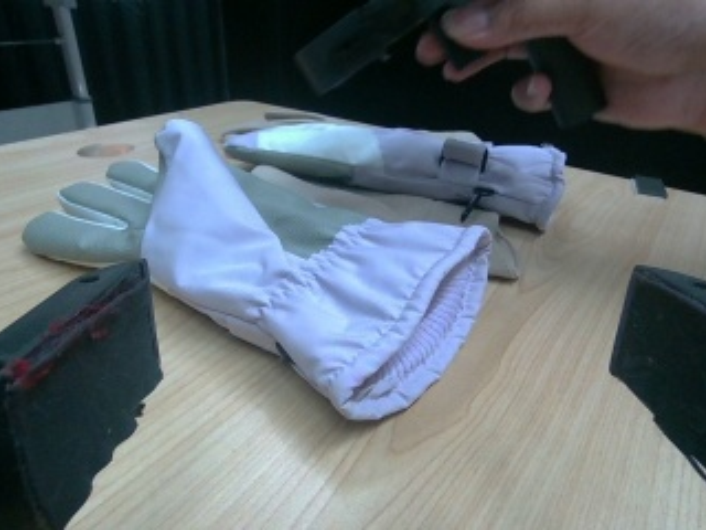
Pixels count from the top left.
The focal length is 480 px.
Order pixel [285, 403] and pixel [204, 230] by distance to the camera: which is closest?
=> Between pixel [204, 230] and pixel [285, 403], the nearer to the camera turns out to be pixel [285, 403].
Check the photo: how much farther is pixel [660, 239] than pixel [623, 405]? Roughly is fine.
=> The additional distance from the camera to pixel [660, 239], beyond pixel [623, 405], is 5 inches.
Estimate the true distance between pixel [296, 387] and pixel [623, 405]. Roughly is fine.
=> Pixel [296, 387] and pixel [623, 405] sit about 5 inches from each other.
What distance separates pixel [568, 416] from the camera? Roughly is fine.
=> From where the picture was taken, pixel [568, 416] is about 7 inches away.
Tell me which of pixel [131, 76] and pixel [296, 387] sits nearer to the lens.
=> Between pixel [131, 76] and pixel [296, 387], the one that comes first in depth is pixel [296, 387].
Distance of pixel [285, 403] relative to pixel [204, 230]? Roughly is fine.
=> Pixel [204, 230] and pixel [285, 403] sit about 3 inches from each other.
